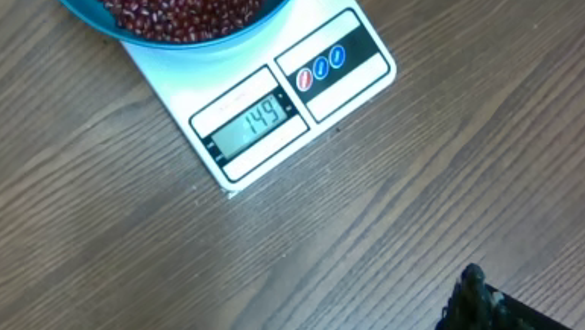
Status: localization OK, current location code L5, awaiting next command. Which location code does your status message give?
Location code L5.
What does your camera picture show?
It shows a blue bowl of small dark red pieces on a white digital scale, resting on a brown wood-grain surface.
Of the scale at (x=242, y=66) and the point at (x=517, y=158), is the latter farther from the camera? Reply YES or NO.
YES.
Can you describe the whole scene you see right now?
I'm looking down at a brown wood-grain surface with a white digital scale near the top, set at an angle. A blue bowl of small dark red pieces, which look like beans or seeds, sits on the scale, and its display is lit. A dark object, probably part of my gripper, pokes in at the bottom right corner.
